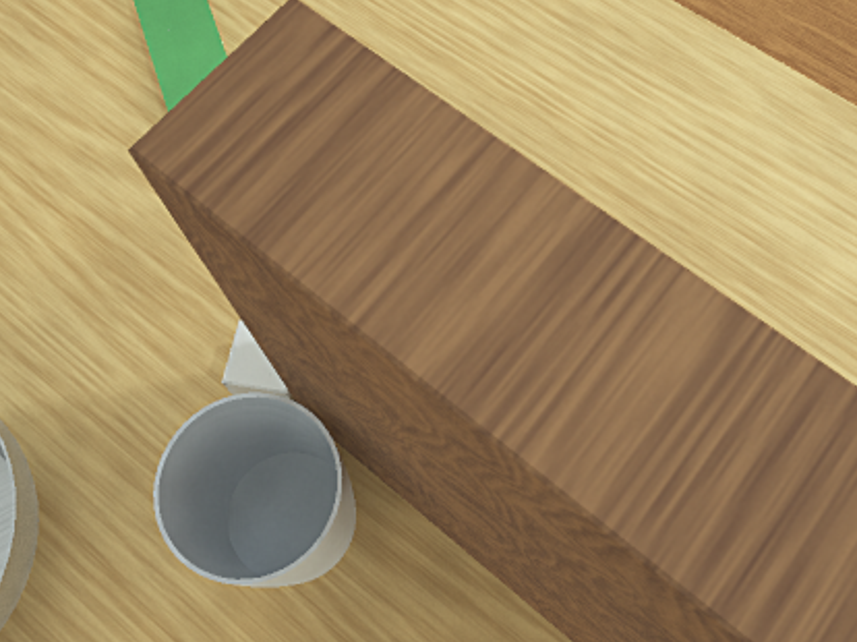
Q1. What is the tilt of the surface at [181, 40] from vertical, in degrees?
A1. 90

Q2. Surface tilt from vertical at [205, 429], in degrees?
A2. 1

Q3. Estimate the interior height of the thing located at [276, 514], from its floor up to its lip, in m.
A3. 0.075

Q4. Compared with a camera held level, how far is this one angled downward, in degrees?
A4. 71

